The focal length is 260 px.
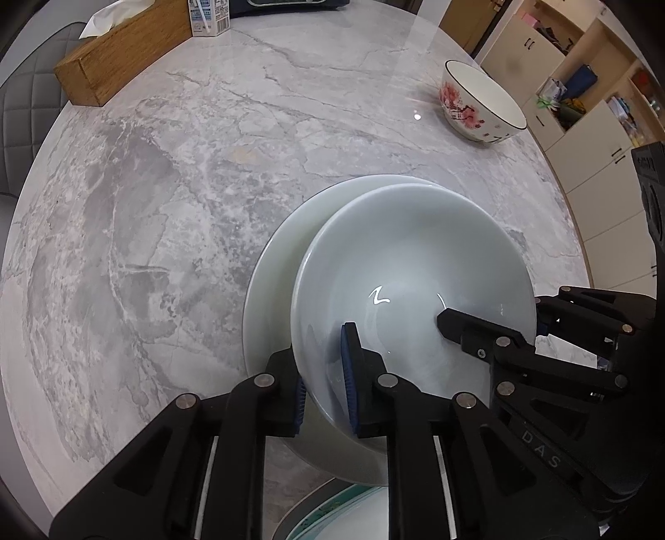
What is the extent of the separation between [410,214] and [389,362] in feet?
0.266

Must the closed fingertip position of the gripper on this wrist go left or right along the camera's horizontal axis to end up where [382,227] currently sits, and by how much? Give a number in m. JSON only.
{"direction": "right", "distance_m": 0.028}

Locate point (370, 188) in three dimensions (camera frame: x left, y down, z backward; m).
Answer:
(-0.023, -0.040, -0.127)

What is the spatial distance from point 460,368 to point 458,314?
0.127 ft

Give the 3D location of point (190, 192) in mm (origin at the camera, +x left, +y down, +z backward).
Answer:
(102, -56, -171)

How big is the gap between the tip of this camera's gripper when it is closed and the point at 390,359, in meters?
0.041

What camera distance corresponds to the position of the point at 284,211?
17.8cm

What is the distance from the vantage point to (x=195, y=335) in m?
0.145

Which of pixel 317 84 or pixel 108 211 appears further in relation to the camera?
pixel 317 84

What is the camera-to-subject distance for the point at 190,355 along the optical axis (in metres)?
0.141

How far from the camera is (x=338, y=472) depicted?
0.287ft

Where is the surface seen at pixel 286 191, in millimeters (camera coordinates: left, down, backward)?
(28, -55, -183)

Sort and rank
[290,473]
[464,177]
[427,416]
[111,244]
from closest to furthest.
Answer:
[427,416] < [290,473] < [111,244] < [464,177]

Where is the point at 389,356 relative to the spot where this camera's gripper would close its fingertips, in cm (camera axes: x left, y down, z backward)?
(-3.7, 1.6, -0.5)

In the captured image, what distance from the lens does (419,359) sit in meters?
0.137

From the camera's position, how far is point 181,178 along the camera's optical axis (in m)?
0.174

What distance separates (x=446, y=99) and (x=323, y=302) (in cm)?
25.6

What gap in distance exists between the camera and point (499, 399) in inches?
2.60

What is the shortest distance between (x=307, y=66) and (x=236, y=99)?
0.103 m

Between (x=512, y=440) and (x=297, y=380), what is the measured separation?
7.3 centimetres

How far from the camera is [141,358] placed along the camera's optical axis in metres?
0.133

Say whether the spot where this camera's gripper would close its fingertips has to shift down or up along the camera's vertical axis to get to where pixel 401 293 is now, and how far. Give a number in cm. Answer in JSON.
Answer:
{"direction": "up", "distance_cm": 2.0}

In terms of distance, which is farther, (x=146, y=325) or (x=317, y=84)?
(x=317, y=84)

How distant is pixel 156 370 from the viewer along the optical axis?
0.437 feet

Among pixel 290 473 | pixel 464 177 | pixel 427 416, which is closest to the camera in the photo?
pixel 427 416

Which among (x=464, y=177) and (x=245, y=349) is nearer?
(x=245, y=349)

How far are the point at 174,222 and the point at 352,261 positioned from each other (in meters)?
0.132
